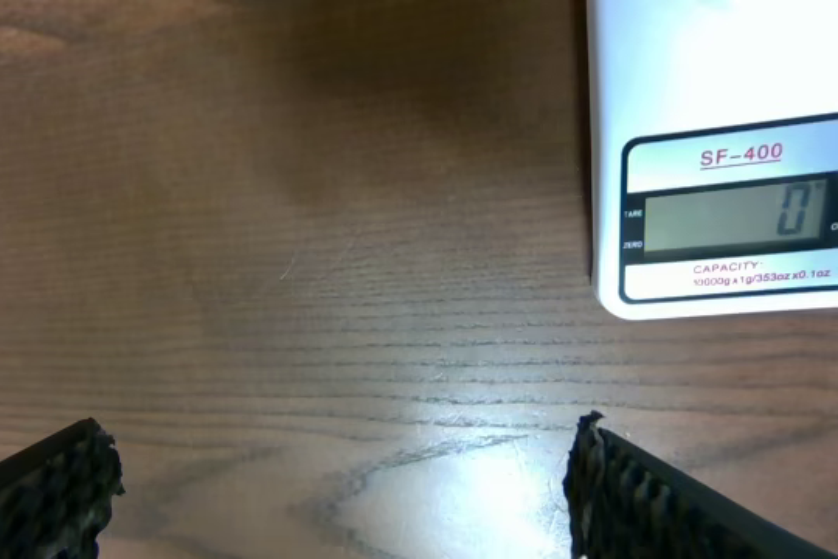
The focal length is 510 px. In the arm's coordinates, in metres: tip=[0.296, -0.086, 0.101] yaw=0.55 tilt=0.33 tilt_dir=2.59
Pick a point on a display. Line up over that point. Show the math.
Display: pixel (773, 211)
Where the gripper would land: (385, 320)
Gap right in the image: about 0.122 m
Gap up in the image: about 0.046 m
Image right, in the arm's axes = (cos(yaw), sin(yaw)) = (cos(0.55), sin(0.55)) = (0.853, 0.523)
Image up, in the arm's axes = (-sin(yaw), cos(yaw)) = (-0.523, 0.853)
Move = gap right * image right + gap up * image up = 0.122 * (0.853, 0.523) + 0.046 * (-0.523, 0.853) = (0.080, 0.103) m
New position = tip + move = (0.296, -0.086) + (0.080, 0.103) = (0.376, 0.017) m
Distance to move = sqrt(0.080^2 + 0.103^2) = 0.130 m
Lined up to begin with (within 0.02 m)? 0.130 >= 0.02, so no
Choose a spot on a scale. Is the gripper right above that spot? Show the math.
Scale: pixel (716, 70)
Where the gripper would land: (385, 320)
Gap right in the image: about 0.098 m
Gap up in the image: about 0.087 m
Image right, in the arm's axes = (cos(yaw), sin(yaw)) = (cos(0.55), sin(0.55)) = (0.853, 0.523)
Image up, in the arm's axes = (-sin(yaw), cos(yaw)) = (-0.523, 0.853)
Move = gap right * image right + gap up * image up = 0.098 * (0.853, 0.523) + 0.087 * (-0.523, 0.853) = (0.038, 0.125) m
New position = tip + move = (0.296, -0.086) + (0.038, 0.125) = (0.334, 0.039) m
Distance to move = sqrt(0.038^2 + 0.125^2) = 0.131 m
Lined up (within 0.02 m)? 0.131 >= 0.02, so no
